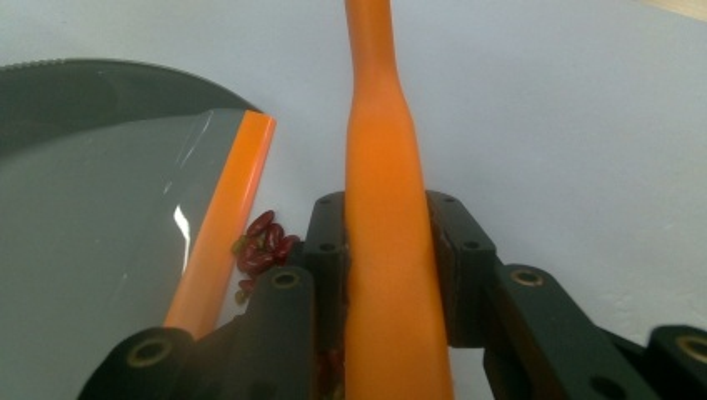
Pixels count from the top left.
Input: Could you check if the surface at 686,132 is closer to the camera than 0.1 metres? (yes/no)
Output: no
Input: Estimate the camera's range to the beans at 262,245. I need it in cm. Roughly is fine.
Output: 15 centimetres
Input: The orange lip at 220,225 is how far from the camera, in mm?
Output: 161 millimetres
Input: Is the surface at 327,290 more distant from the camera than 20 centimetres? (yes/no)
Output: no
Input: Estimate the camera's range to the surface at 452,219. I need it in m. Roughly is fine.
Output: 0.09 metres
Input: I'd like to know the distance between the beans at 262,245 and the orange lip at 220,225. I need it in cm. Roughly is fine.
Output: 2 centimetres
